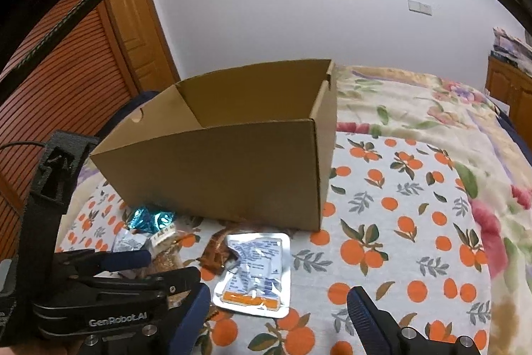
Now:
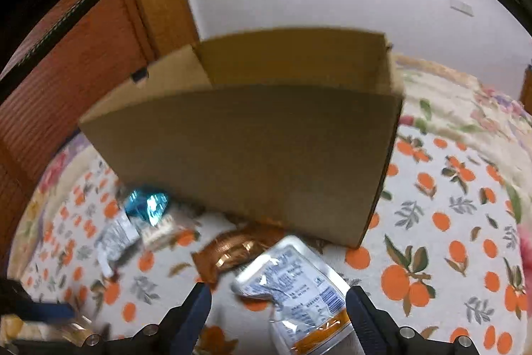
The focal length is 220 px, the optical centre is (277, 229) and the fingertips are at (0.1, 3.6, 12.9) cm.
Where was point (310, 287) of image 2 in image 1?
[284, 261]
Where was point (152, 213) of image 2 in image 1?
[160, 225]
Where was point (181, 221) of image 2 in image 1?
[184, 229]
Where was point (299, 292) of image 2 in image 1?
[276, 265]
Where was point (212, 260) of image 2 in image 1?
[214, 254]
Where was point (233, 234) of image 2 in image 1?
[224, 233]
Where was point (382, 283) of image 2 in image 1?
[341, 253]
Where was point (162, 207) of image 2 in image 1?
[167, 220]
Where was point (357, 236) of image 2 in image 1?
[316, 223]
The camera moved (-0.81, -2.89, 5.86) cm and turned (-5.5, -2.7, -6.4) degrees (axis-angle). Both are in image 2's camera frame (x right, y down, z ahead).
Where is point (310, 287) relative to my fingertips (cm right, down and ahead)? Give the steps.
Match in image 1: (284, 261)
Lens distortion: small
With the camera's turn undone = (284, 261) rotated by (5.5, 2.7, 6.4) degrees = (292, 241)
Parallax in y = 241 − 287 = -46 px
Pixels from centre = 241 − 229 = 12 px
Depth = (focal length × move down − pixels from centre × move ahead) ÷ parallax = (220 × (-2.89) − 12 × 5.86) ÷ (-46) = (-635.8 − 70.32) ÷ (-46) = -706.12 ÷ (-46) = 15.4 cm
Right of the camera ≈ 2.3 cm
Down from the camera ≈ 4.2 cm
From the fingertips = (right, down, depth) − fingertips = (2.3, 4.2, 15.4) − (0.1, 3.6, 12.9) = (2.2, 0.6, 2.5) cm
Would closing now pinch that exact spot? no
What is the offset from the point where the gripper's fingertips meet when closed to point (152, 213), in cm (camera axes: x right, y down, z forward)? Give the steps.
Match in image 1: (160, 225)
Lens distortion: noticeable, but triangulation still works here
With the camera's turn undone = (160, 225) rotated by (5.5, 2.7, 6.4) degrees = (174, 192)
Parallax in x = 174 − 152 = 22 px
Pixels from centre = 174 − 277 = -103 px
Depth = (focal length × move right − pixels from centre × move ahead) ÷ parallax = (220 × (-0.81) − (-103) × 5.86) ÷ 22 = (-178.2 − (-603.58)) ÷ 22 = 425.38 ÷ 22 = 19.3 cm
Right of the camera ≈ -12.4 cm
Down from the camera ≈ -1.6 cm
From the fingertips = (right, down, depth) − fingertips = (-12.4, -1.6, 19.3) − (0.1, 3.6, 12.9) = (-12.5, -5.2, 6.4) cm
Would closing now pinch that exact spot? no
